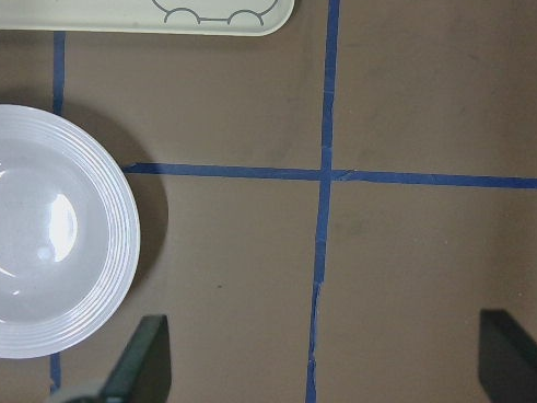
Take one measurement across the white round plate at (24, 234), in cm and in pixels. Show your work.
Physical size ≈ 22.3 cm
Opposite edges: (35, 108), (35, 356)
Size in pixels = 356 - 108 = 248 px
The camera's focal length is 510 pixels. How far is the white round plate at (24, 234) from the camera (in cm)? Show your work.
Distance from the camera = focal length · physical size / size in pixels = 510 · 22.3 / 248 = 45.9 cm
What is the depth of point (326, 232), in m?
0.478
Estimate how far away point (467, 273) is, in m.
0.486
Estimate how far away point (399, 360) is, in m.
0.494
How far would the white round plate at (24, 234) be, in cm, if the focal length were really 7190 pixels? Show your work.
Distance from the camera = focal length · physical size / size in pixels = 7190 · 22.3 / 248 = 646.5 cm
